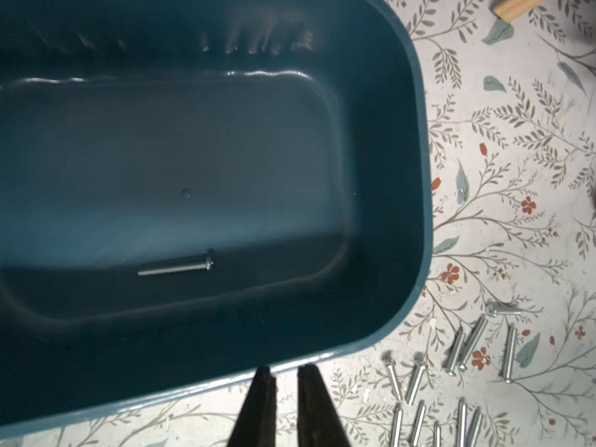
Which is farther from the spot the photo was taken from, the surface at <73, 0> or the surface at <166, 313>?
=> The surface at <166, 313>
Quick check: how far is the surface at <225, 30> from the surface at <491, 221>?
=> Roughly 229 mm
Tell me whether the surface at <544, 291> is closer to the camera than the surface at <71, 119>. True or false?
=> False
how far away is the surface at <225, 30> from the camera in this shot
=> Roughly 146 mm
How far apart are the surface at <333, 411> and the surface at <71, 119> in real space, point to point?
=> Roughly 185 mm
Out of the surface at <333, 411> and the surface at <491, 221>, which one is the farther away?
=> The surface at <491, 221>
